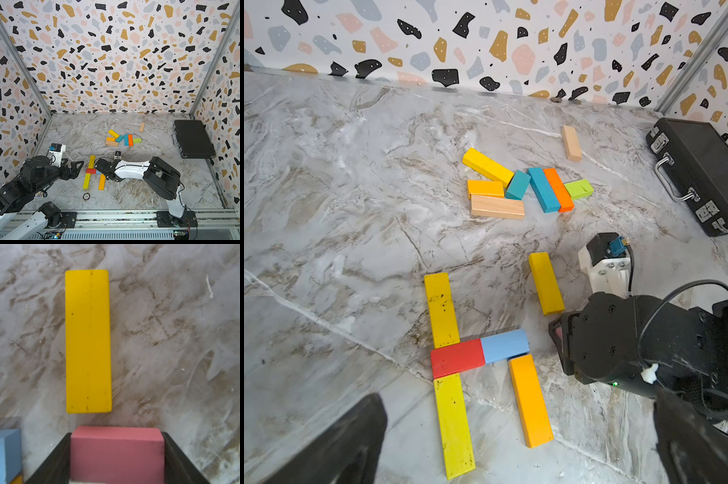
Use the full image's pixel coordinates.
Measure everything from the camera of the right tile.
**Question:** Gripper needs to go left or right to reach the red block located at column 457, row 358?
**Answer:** Pretty sure it's left.

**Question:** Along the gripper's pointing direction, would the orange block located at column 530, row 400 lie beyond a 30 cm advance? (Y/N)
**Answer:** N

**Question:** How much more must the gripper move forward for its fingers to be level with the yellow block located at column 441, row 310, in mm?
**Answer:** 208 mm forward.

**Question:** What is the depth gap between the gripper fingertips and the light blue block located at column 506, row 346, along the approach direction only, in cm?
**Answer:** The light blue block located at column 506, row 346 is 19.2 cm ahead.

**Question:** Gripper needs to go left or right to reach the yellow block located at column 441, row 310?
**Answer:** Easy: left.

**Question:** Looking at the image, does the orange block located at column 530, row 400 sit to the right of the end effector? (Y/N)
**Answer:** Y

